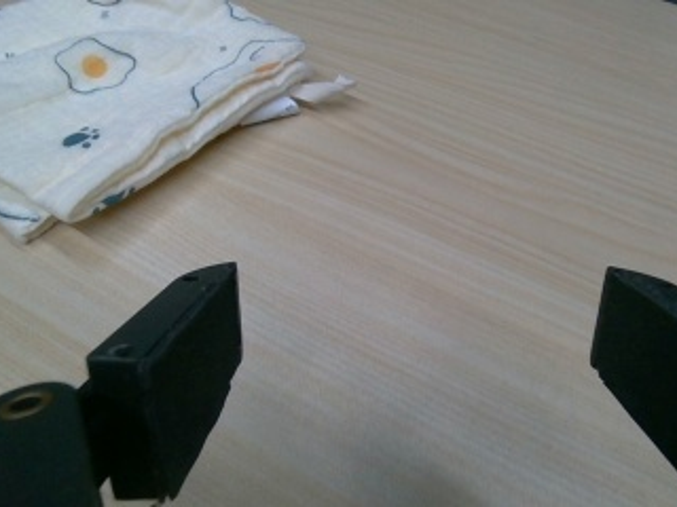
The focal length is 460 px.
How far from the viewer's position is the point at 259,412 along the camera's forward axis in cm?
13.7

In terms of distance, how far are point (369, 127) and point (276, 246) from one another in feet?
0.290

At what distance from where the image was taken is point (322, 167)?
0.207 metres

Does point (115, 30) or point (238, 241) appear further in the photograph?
point (115, 30)

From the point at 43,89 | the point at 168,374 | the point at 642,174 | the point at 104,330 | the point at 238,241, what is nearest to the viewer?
the point at 168,374

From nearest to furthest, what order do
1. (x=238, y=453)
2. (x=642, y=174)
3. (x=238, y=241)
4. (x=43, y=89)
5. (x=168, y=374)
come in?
(x=168, y=374) → (x=238, y=453) → (x=238, y=241) → (x=43, y=89) → (x=642, y=174)

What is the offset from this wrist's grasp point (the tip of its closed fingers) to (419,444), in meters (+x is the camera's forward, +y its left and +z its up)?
(0.023, -0.007, -0.050)

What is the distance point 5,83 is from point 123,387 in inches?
7.66

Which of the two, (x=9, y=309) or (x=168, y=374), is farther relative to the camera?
(x=9, y=309)

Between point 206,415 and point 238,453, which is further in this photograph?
point 238,453

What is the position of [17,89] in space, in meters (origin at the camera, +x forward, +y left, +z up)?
(0.200, 0.132, 0.068)

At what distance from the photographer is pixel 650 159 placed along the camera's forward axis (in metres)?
0.235

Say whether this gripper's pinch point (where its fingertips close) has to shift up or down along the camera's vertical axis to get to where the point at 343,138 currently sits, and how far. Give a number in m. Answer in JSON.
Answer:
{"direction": "up", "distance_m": 0.062}

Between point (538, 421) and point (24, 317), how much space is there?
165 mm

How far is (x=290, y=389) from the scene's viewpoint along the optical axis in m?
0.142

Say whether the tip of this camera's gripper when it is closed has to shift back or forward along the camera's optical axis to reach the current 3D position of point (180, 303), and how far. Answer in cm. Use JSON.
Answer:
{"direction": "back", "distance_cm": 2.8}

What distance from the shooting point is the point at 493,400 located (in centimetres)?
14.4

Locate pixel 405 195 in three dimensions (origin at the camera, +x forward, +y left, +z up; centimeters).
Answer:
(20.0, -3.0, 2.5)

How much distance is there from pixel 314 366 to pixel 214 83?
0.137 m

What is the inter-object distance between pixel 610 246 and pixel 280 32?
19.1 cm

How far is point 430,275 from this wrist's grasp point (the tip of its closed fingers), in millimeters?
65

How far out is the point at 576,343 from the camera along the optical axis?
0.159 meters

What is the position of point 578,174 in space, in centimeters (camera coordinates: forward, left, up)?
(22.1, -12.0, 4.0)

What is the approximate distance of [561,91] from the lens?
27.0 centimetres

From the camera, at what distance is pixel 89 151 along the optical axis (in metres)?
0.180

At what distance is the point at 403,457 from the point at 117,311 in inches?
4.00

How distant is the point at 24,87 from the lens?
0.659 feet
